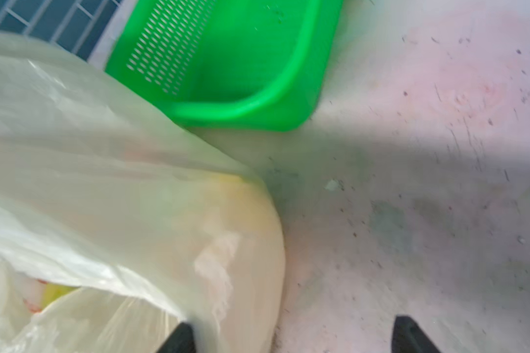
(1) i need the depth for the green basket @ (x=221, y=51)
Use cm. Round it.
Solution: about 46 centimeters
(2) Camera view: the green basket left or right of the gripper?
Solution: left
